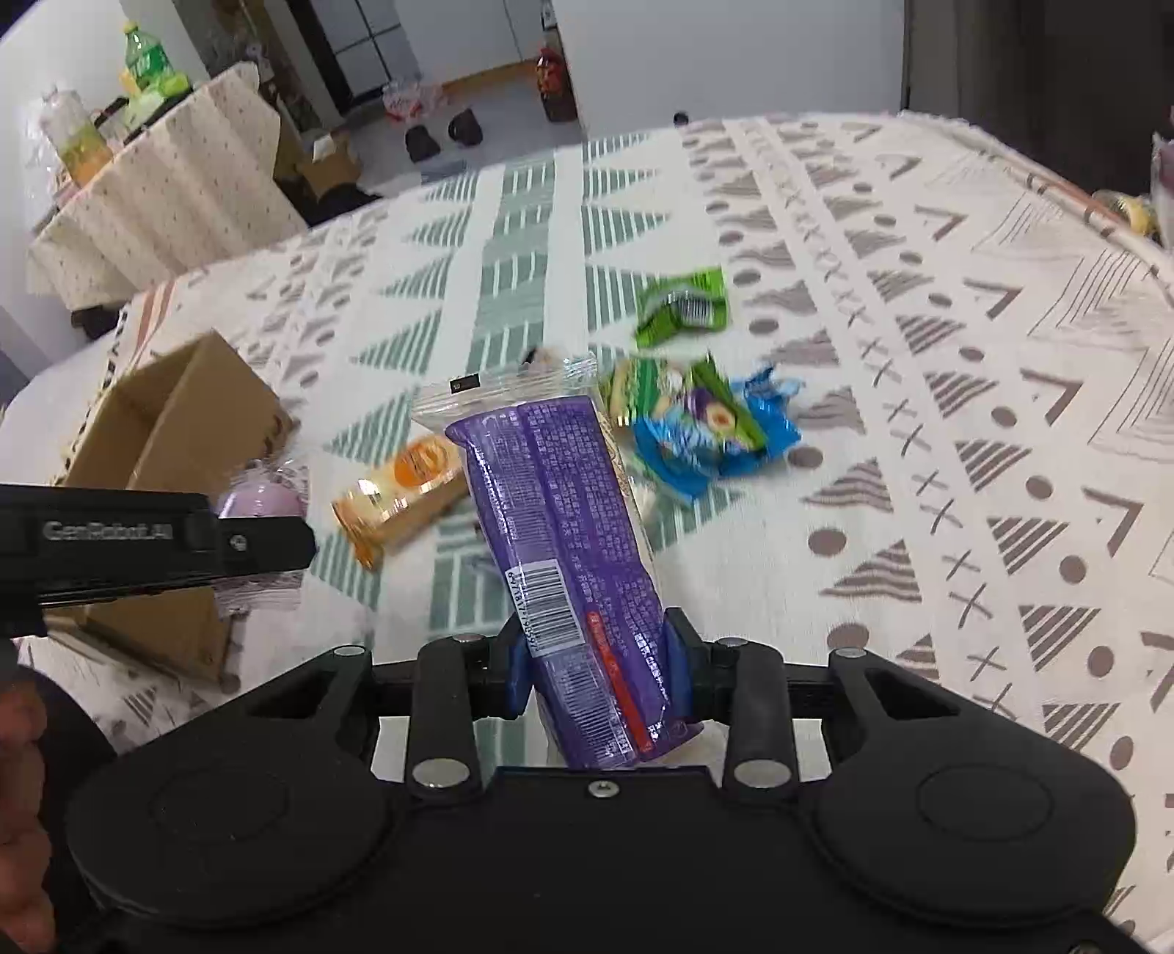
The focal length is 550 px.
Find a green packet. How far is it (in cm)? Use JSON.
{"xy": [682, 304], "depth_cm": 30.3}
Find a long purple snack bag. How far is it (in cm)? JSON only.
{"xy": [558, 528], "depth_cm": 12.7}
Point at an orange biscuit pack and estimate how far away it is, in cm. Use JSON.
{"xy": [400, 492], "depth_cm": 26.9}
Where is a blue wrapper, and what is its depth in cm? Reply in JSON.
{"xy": [704, 440], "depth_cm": 23.6}
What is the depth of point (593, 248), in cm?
38.2
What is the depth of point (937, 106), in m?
0.94
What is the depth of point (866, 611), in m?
0.21
